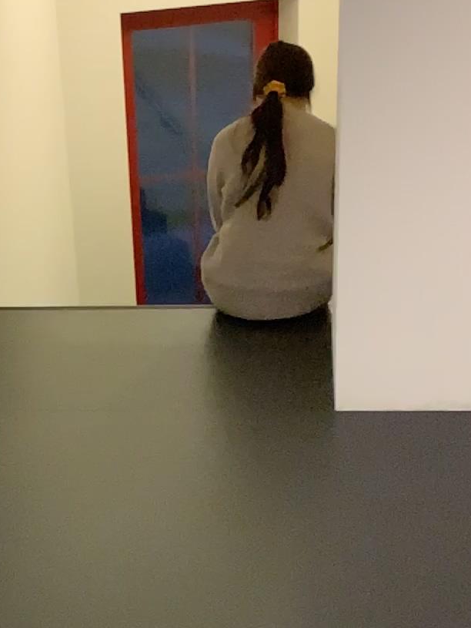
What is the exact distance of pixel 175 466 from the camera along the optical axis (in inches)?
119

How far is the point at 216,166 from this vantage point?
13.0ft

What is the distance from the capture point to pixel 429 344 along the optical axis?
326 centimetres

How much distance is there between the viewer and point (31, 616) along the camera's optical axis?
2416 millimetres

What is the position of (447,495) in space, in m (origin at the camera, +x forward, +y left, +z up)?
(2.88, -0.49, -0.42)

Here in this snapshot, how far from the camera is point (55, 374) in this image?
3625 mm

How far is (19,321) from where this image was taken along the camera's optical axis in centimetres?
408

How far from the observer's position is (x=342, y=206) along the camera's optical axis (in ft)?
10.3

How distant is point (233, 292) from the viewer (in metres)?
3.96

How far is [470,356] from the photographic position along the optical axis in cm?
327
